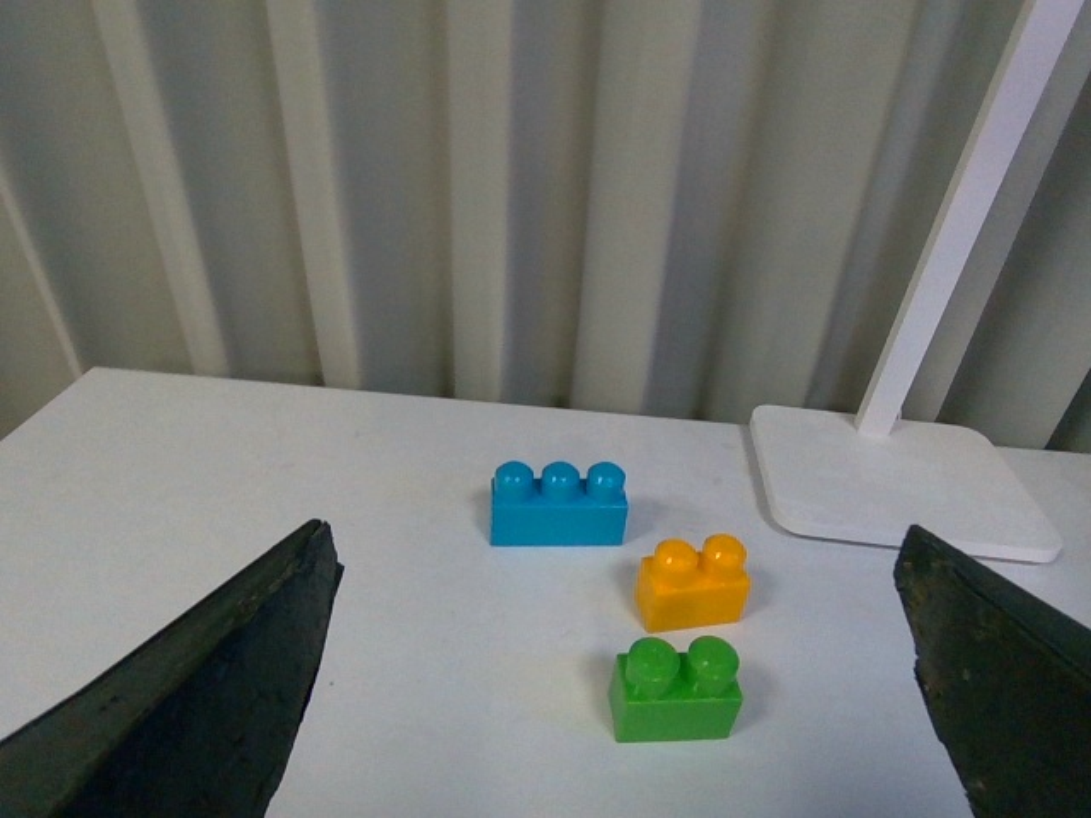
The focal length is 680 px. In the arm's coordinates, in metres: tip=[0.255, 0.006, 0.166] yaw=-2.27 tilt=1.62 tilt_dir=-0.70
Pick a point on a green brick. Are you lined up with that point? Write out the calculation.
Green brick: at (669, 694)
Spot straight below the gripper: below the picture
Gap right in the picture ≈ 0.062 m
Gap up in the picture ≈ 0.170 m
Picture right, in the arm's axes = (cos(yaw), sin(yaw)) = (cos(-2.27), sin(-2.27)) = (-0.644, -0.765)
Picture up, in the arm's axes = (-sin(yaw), cos(yaw)) = (0.765, -0.644)
Move = gap right * picture right + gap up * picture up = 0.062 * (-0.644, -0.765) + 0.170 * (0.765, -0.644) = (0.090, -0.157) m
New position = tip + move = (0.255, 0.006) + (0.090, -0.157) = (0.345, -0.151) m
Distance to move = sqrt(0.090^2 + (-0.157)^2) = 0.181 m
Lined up (within 0.02 m)? 0.181 >= 0.02, so no
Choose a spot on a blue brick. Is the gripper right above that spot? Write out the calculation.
Blue brick: at (551, 510)
Spot straight below the gripper: below the picture
Gap right in the picture ≈ 0.001 m
Gap up in the picture ≈ 0.316 m
Picture right, in the arm's axes = (cos(yaw), sin(yaw)) = (cos(-2.27), sin(-2.27)) = (-0.644, -0.765)
Picture up, in the arm's axes = (-sin(yaw), cos(yaw)) = (0.765, -0.644)
Move = gap right * picture right + gap up * picture up = 0.001 * (-0.644, -0.765) + 0.316 * (0.765, -0.644) = (0.241, -0.204) m
New position = tip + move = (0.255, 0.006) + (0.241, -0.204) = (0.496, -0.198) m
Distance to move = sqrt(0.241^2 + (-0.204)^2) = 0.316 m
Lined up (within 0.02 m)? 0.316 >= 0.02, so no
